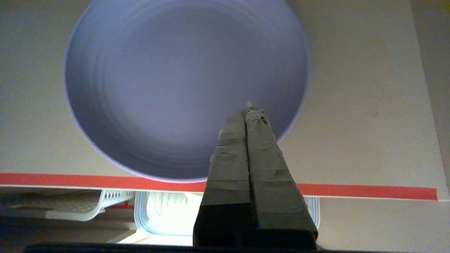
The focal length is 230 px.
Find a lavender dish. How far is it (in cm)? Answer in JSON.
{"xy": [182, 87], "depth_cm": 20.9}
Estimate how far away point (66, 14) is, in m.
0.226
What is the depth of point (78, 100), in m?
0.180
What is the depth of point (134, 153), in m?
0.180
